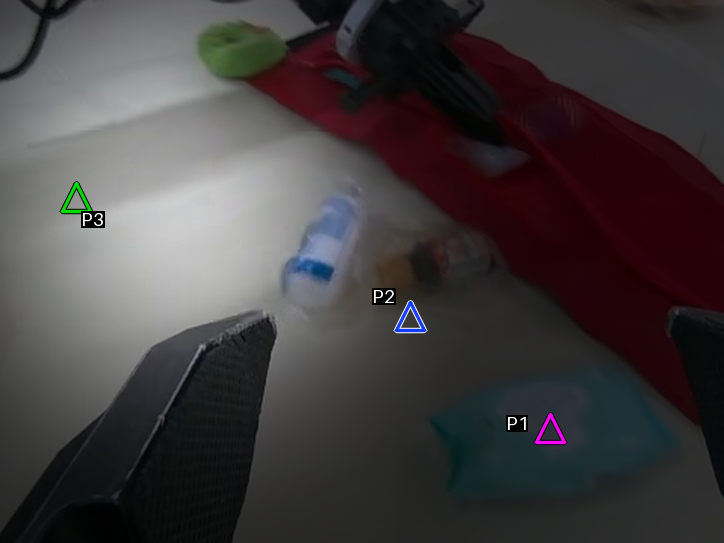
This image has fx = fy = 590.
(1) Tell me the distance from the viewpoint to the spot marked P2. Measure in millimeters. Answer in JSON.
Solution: {"answer_mm": 295}
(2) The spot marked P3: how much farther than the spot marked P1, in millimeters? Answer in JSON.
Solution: {"answer_mm": 107}
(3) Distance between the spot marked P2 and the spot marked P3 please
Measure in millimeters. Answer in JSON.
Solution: {"answer_mm": 206}
